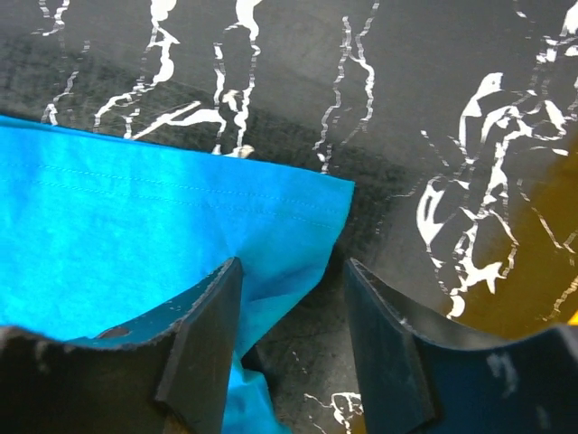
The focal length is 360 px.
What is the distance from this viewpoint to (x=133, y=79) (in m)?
0.140

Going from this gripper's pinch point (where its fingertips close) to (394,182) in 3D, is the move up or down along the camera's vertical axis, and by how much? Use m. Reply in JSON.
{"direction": "up", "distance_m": 0.036}

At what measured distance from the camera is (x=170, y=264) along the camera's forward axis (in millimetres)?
150

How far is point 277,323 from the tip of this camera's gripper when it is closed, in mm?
29

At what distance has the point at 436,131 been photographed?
0.151m

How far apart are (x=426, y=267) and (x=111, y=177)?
141mm

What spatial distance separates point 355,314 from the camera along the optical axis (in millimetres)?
113

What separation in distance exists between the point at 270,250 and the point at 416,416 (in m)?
0.095

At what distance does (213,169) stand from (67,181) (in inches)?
2.35

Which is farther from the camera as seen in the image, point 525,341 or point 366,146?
point 366,146

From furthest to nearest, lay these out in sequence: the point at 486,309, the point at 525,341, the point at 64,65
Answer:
the point at 486,309 > the point at 64,65 > the point at 525,341

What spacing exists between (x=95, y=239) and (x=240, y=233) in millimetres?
60

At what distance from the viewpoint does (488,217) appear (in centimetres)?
15.8

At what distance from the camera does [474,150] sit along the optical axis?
0.504 ft

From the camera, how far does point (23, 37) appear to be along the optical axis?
0.446ft

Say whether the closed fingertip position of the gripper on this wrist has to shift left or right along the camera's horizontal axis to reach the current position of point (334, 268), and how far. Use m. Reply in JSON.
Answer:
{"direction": "right", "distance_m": 0.020}

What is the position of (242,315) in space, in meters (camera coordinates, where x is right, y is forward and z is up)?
(-0.022, 0.154, -0.041)

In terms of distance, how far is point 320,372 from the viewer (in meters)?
0.163

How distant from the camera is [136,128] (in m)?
0.143

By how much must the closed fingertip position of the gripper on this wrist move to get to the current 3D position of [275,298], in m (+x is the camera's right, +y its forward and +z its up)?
(-0.006, 0.006, -0.015)

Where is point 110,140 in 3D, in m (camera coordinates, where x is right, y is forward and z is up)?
(-0.074, 0.143, 0.033)

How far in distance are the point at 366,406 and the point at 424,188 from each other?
0.094 m

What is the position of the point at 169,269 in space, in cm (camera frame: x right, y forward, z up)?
(-5.2, 15.0, -2.1)

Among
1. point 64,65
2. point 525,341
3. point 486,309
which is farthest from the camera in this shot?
point 486,309

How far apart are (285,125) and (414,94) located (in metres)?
0.056

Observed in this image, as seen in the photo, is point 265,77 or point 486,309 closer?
point 265,77

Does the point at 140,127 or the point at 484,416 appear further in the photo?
the point at 140,127
